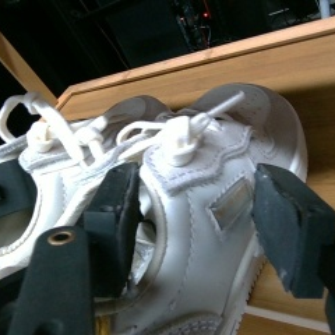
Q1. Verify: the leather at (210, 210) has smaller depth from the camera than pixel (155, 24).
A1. yes

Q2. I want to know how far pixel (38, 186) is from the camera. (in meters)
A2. 0.122 m

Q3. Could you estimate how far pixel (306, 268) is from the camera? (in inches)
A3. 2.8 in

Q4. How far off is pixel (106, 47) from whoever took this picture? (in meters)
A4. 1.550 m

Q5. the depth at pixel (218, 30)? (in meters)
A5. 1.948 m

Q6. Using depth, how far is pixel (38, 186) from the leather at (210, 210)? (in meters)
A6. 0.072 m

